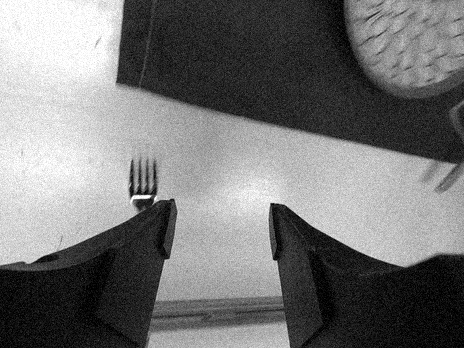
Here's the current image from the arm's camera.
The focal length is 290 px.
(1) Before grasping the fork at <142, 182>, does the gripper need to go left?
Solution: Yes.
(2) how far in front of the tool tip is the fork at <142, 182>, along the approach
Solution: Roughly 8.7cm.
